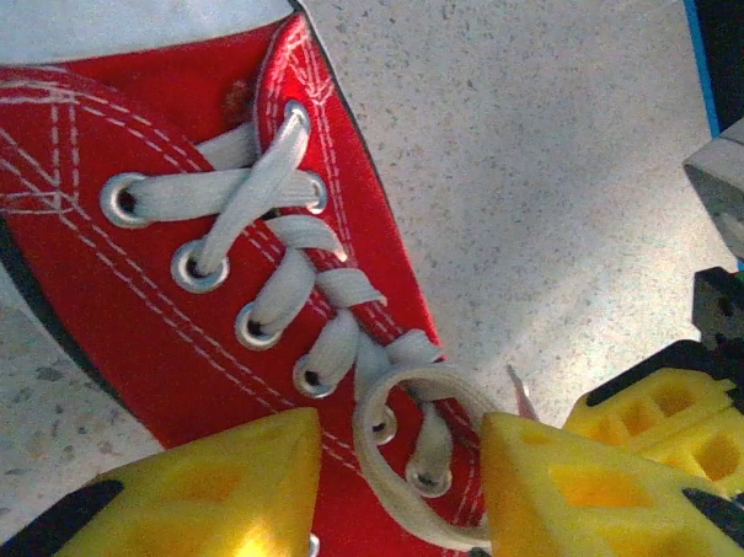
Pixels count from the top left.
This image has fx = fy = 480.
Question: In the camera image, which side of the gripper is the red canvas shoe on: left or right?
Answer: left

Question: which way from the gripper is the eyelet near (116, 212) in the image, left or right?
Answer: left

